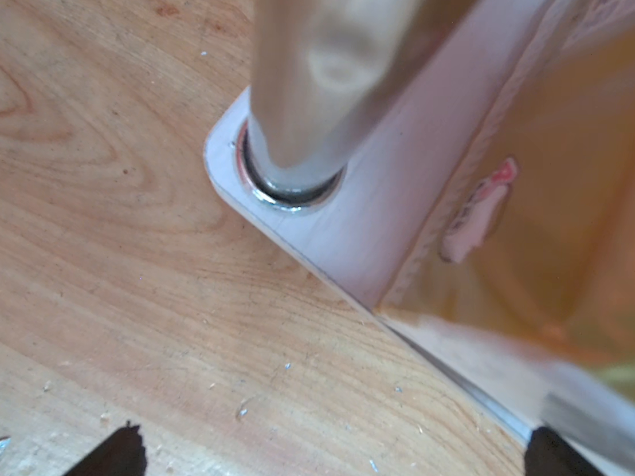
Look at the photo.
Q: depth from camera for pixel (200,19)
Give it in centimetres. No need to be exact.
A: ~17 cm
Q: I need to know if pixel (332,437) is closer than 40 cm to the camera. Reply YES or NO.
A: YES
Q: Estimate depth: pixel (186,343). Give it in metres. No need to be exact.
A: ~0.16 m
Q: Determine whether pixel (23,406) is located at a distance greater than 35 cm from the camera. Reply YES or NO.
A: NO
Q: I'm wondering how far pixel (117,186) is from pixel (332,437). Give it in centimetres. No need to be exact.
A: ~13 cm
